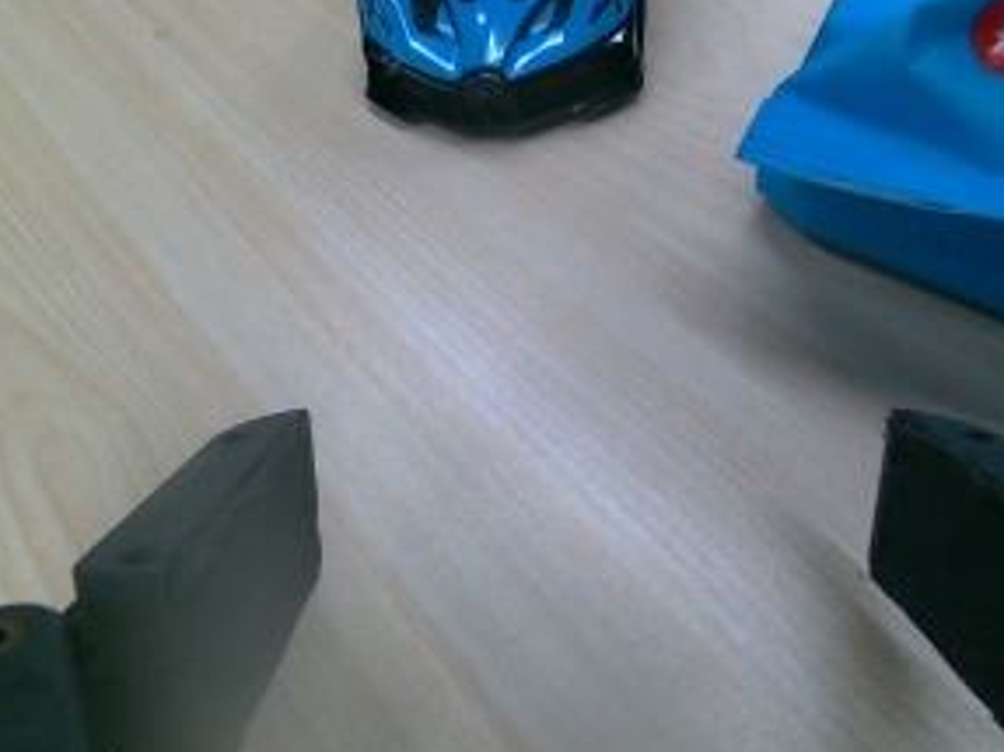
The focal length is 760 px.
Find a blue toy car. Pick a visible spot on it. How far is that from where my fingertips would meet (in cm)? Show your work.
Where the fingertips would meet: at (590, 449), depth ≈ 11.2 cm
Blue toy car: at (502, 61), depth ≈ 16.4 cm
Ahead = object depth − fingertip depth = 16.4 − 11.2 = 5.2 cm
Right of the fingertips ≈ -1.5 cm
Down from the fingertips ≈ -8.1 cm
Total distance = √(ahead² + right² + down²) = √(5.2² + (-1.5)² + (-8.1)²) = 9.7 cm
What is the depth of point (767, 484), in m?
0.123
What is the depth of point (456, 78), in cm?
16.7
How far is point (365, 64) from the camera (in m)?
0.198
